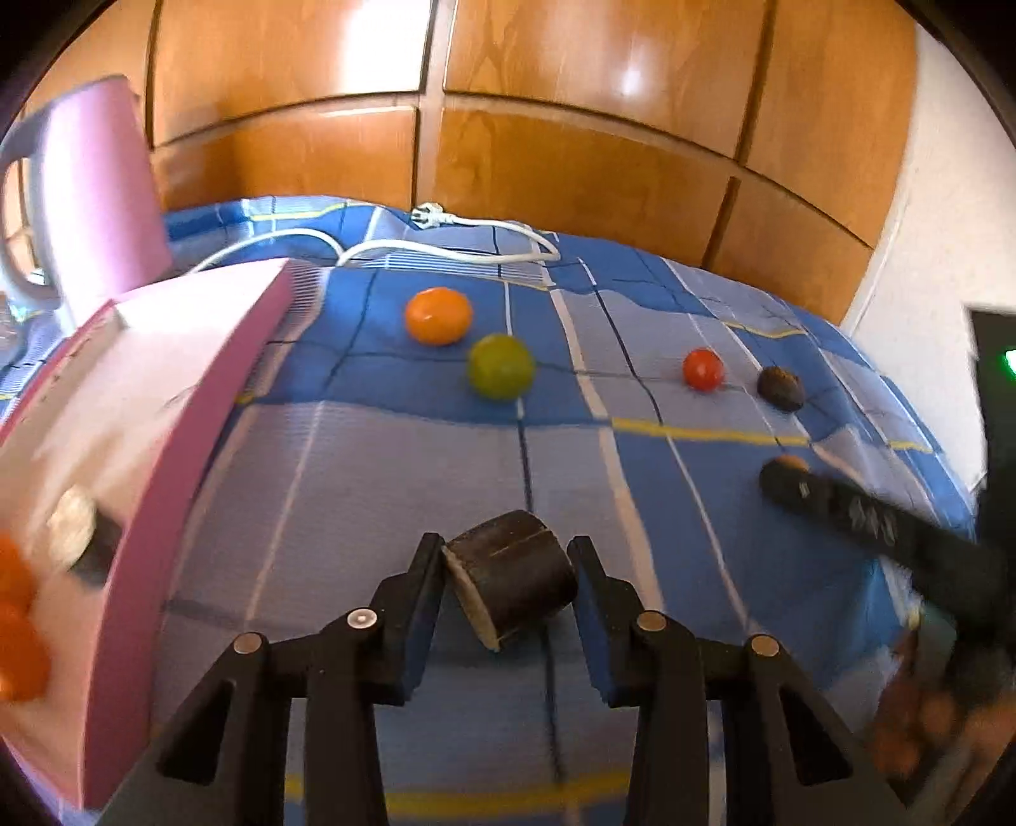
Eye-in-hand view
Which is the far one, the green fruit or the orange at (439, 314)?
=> Of the green fruit and the orange at (439, 314), the one with the larger depth is the orange.
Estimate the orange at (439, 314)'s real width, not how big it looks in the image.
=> Edge to edge, the orange at (439, 314) spans 3.8 cm.
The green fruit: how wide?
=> The green fruit is approximately 3.2 cm in width.
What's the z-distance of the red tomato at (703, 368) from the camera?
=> In this image, the depth of the red tomato at (703, 368) is roughly 22.1 cm.
